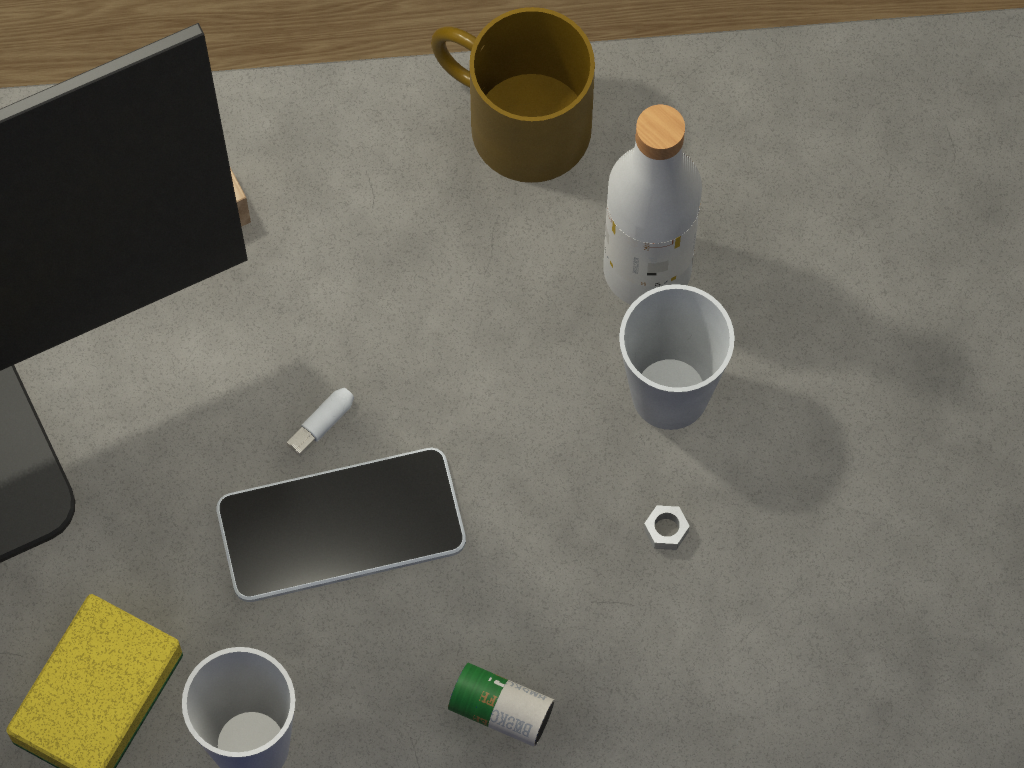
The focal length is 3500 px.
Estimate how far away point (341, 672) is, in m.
2.274
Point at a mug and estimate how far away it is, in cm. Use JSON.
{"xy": [526, 91], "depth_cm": 241.1}
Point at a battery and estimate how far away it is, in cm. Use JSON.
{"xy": [501, 704], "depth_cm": 223.3}
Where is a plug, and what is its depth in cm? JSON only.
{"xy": [321, 420], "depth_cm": 231.8}
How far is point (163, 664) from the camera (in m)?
2.245
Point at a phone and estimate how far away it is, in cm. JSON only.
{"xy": [340, 524], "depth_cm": 230.0}
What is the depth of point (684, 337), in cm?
231.2
